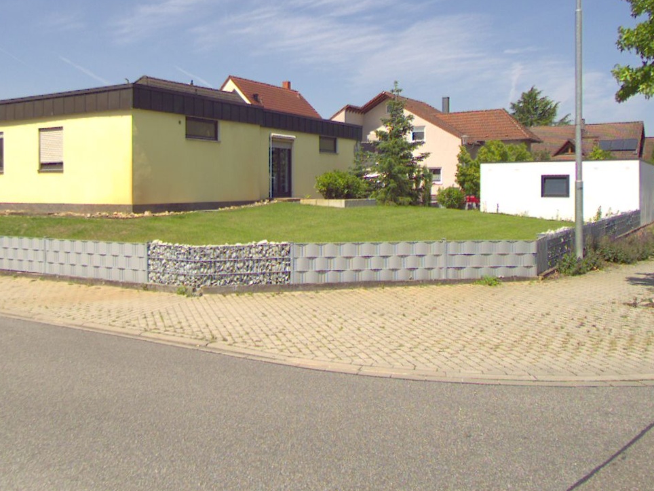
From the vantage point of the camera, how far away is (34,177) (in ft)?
65.7

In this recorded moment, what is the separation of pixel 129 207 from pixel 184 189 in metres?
2.25

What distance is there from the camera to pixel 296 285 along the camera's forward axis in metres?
10.3

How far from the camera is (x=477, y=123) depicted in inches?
2207

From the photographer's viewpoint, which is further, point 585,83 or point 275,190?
point 275,190

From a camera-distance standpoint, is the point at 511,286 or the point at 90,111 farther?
the point at 90,111

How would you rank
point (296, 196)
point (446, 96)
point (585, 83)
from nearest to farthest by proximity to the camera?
point (585, 83) → point (296, 196) → point (446, 96)

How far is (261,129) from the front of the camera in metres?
24.0

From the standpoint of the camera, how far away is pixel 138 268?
10497mm

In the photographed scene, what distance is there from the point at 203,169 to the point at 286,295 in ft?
38.5

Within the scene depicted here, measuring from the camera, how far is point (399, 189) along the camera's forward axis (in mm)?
25375

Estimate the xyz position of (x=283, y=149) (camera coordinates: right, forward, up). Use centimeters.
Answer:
(-170, 2595, 361)

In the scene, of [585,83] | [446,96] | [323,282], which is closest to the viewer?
[323,282]

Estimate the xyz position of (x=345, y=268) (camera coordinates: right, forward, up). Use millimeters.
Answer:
(261, 10584, -336)

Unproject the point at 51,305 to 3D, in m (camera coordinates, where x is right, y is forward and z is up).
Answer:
(-3.91, 9.23, -0.84)

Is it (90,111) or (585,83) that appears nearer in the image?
(585,83)

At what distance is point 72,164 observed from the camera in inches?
755

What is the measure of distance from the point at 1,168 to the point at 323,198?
35.5 ft

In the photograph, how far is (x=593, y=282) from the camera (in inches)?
442

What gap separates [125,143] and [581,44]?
11519 mm

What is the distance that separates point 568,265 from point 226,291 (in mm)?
6192

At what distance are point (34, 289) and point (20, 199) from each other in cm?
1150

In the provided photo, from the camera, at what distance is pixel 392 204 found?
79.1 ft
